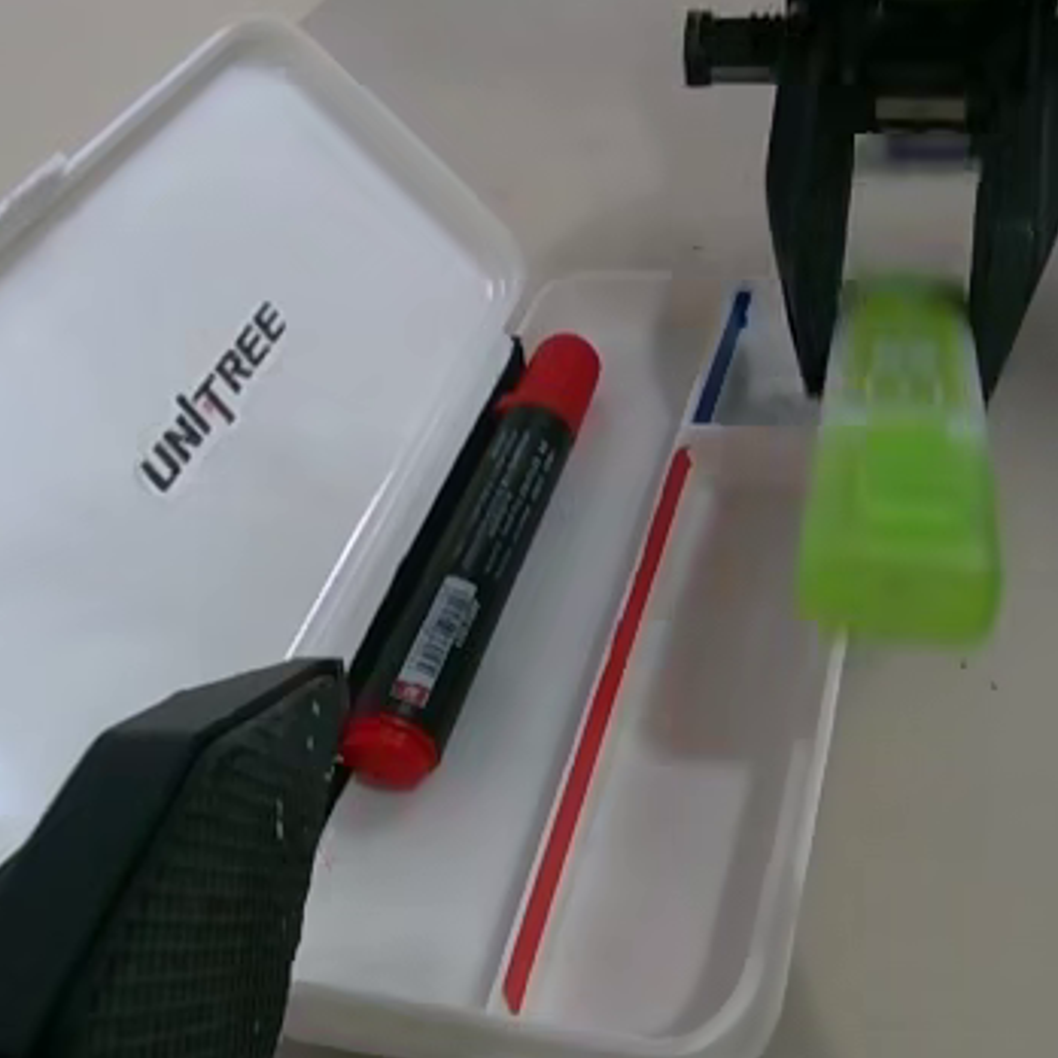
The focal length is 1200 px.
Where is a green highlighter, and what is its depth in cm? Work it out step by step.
Location: (898, 536)
Edges: (813, 462), (989, 462)
Size in the image = 989 − 813 = 176 px
True size ≈ 2.6 cm
Depth = focal length × true size ÷ size in the image = 1200 × 2.6 ÷ 176 = 17.7 cm
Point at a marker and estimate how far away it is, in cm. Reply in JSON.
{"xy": [399, 728], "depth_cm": 20.8}
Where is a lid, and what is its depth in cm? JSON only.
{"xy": [135, 460], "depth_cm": 21.1}
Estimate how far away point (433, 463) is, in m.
0.258
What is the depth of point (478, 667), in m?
0.229
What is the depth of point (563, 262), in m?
0.336
